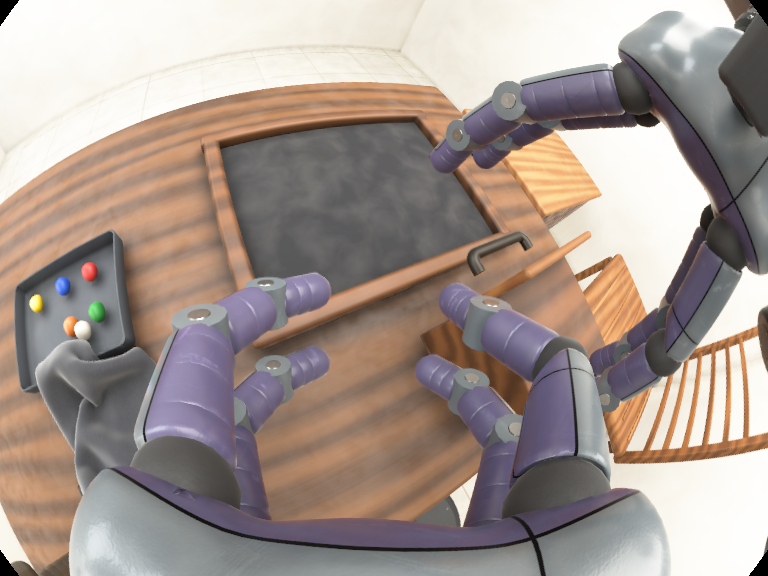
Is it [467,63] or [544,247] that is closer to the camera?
[544,247]

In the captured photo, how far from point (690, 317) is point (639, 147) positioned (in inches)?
73.95

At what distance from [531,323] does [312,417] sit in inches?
9.00

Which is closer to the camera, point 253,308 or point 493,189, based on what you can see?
point 253,308

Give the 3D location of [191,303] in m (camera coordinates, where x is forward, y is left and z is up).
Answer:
(0.246, 0.202, -0.016)

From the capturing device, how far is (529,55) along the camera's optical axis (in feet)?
4.273

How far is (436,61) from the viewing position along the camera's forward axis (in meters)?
1.981

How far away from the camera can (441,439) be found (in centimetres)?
28.0

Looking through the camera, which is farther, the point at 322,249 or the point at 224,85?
the point at 224,85

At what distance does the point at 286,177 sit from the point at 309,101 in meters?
0.206

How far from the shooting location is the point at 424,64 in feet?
6.912

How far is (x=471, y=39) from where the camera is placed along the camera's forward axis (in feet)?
5.193

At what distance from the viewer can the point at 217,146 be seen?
0.951 ft

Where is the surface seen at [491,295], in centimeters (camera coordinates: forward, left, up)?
(20.5, -8.3, -0.6)

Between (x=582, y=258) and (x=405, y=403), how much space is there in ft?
6.523

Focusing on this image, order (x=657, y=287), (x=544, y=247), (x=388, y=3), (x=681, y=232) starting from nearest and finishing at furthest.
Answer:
(x=544, y=247), (x=681, y=232), (x=657, y=287), (x=388, y=3)

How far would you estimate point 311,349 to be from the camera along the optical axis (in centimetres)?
15.2

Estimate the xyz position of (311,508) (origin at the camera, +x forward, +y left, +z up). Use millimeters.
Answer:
(212, 72, -219)

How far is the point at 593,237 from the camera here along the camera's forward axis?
5.006 feet

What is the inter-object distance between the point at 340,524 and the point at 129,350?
0.309 metres

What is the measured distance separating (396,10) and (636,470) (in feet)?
12.948

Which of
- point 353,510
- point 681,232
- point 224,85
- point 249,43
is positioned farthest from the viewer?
point 249,43

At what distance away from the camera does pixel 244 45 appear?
1.520 m
